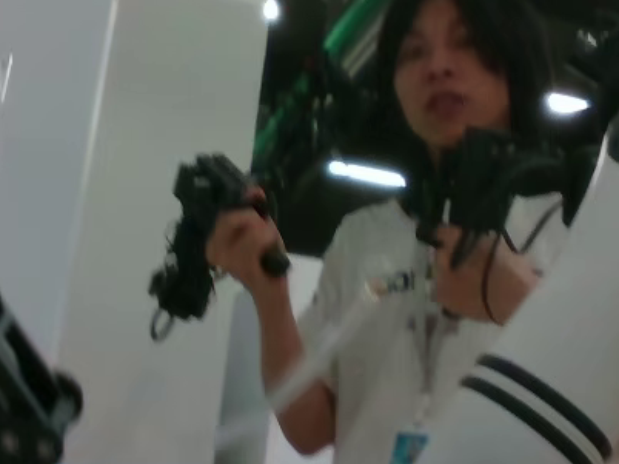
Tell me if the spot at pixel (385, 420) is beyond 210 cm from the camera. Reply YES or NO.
NO.

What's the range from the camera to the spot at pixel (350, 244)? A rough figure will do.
116 cm.

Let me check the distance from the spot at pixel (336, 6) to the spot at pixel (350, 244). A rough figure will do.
440 cm.

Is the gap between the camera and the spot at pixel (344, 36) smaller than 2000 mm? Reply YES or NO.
NO.

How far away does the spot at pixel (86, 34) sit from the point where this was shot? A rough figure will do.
82 cm.

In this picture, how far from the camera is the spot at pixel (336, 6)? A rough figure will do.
536 cm.

